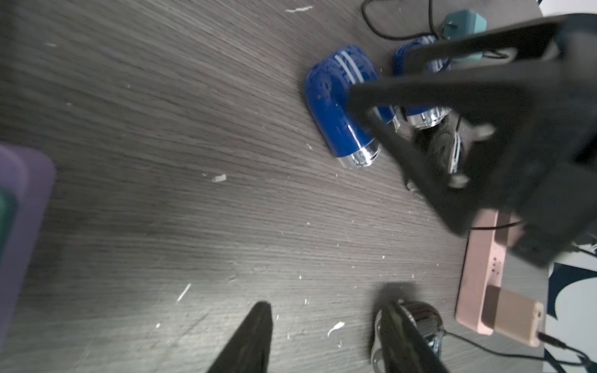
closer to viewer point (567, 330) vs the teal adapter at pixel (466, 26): teal adapter at pixel (466, 26)
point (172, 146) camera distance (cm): 13.0
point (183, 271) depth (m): 0.135
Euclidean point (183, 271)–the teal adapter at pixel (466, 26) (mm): 314
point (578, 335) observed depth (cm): 47.0
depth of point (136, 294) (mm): 125
